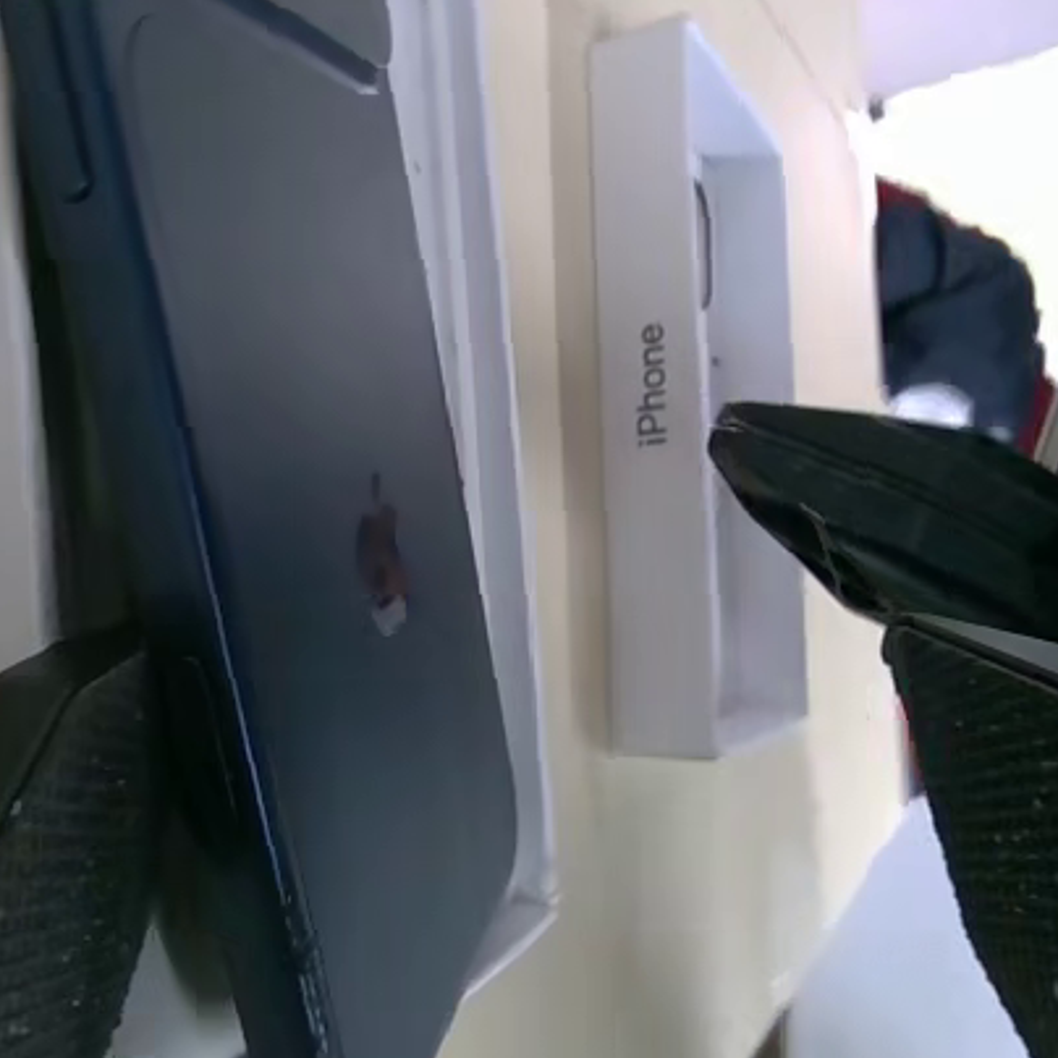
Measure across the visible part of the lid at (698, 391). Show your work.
True size ≈ 18.2 cm
Edge pixels: (684, 18), (712, 756)
Apparent size = √((712 − 684)² + (756 − 18)²) = 739 px
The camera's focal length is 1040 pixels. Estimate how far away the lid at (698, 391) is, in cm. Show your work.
Depth = focal length × true size / apparent size = 1040 × 18.2 / 739 = 25.6 cm
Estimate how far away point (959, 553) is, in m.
0.152
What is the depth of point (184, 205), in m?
0.085
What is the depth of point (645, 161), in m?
0.257
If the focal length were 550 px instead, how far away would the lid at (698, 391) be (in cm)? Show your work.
Depth = focal length × true size / apparent size = 550 × 18.2 / 739 = 13.5 cm
